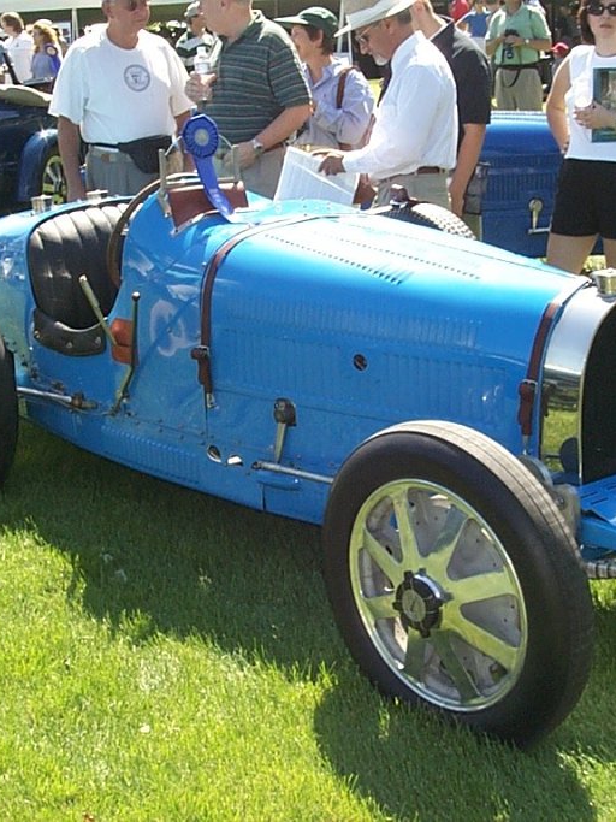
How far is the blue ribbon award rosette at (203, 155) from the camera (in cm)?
444.1
